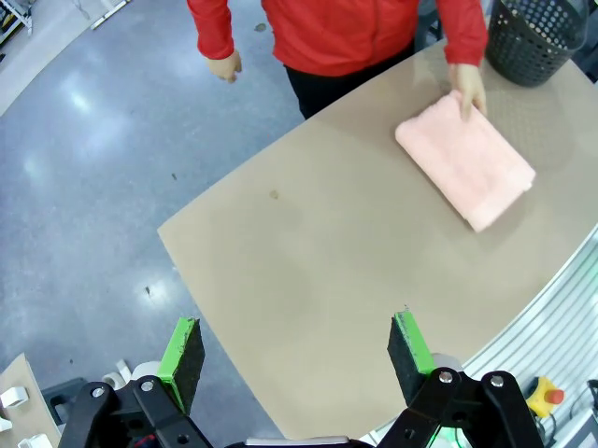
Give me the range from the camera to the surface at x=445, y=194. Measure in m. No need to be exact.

Roughly 0.62 meters from the viewpoint.

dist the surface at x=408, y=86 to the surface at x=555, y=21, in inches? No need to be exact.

It comes to 19 inches.

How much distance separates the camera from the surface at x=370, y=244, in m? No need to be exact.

The depth is 0.64 meters.

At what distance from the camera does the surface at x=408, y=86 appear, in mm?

Estimated at 711 millimeters.

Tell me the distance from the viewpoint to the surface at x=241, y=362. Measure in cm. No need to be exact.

62 centimeters from the camera.

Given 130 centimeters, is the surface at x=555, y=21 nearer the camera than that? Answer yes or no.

yes

